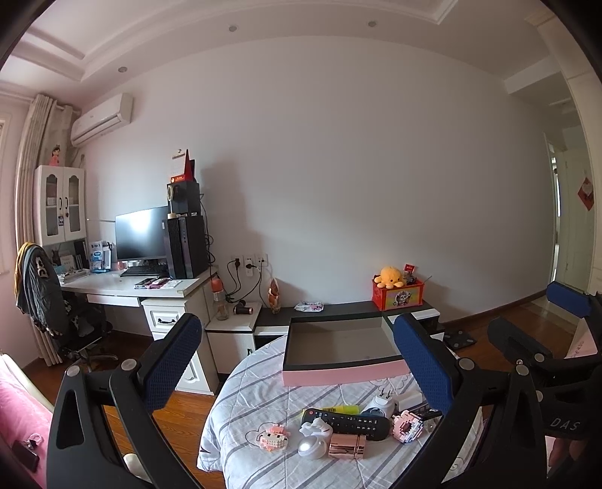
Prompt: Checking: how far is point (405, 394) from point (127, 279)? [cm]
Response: Around 170.1 centimeters.

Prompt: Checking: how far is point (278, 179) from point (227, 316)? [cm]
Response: Around 96.1 centimeters.

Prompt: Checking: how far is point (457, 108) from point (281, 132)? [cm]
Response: Around 161.7 centimeters.

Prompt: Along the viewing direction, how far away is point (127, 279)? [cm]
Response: About 131.2 centimeters from the camera.

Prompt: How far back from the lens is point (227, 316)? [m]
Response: 1.375 meters or so.

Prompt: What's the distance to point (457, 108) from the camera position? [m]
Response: Depth: 1.413 meters.

